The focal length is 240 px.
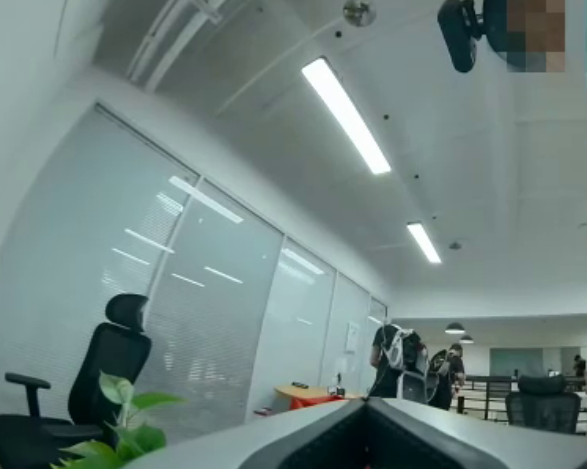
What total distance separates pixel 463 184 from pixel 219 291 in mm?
3502

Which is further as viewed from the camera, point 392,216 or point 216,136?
point 392,216

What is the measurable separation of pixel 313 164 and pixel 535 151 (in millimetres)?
3039

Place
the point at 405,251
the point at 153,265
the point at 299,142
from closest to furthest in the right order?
1. the point at 153,265
2. the point at 299,142
3. the point at 405,251

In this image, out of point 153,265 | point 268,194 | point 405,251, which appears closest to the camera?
point 153,265

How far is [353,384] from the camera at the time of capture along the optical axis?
3.155 meters

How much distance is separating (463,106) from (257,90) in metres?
2.313

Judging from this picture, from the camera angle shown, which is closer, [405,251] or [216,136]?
[216,136]

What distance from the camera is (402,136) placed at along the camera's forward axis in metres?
2.772

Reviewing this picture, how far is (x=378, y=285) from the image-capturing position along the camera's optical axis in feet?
14.299

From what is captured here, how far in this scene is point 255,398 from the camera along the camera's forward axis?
6.823 feet

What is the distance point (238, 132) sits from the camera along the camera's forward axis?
8.802 feet

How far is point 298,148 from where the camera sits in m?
3.308

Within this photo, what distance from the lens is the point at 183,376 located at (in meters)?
1.747

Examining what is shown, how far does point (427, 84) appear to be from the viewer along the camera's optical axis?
213.2cm

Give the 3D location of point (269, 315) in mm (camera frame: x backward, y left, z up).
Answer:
(-2473, 273, -847)

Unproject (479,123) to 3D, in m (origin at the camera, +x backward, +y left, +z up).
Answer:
(-2.194, -2.047, 1.430)

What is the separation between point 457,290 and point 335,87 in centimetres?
446.6

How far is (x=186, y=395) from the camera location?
5.604ft

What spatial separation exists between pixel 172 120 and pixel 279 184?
53.14 inches

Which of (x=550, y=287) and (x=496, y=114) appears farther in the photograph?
(x=550, y=287)

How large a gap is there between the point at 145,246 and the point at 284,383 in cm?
193.1

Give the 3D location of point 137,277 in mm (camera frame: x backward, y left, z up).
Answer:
(-1732, 1191, -279)
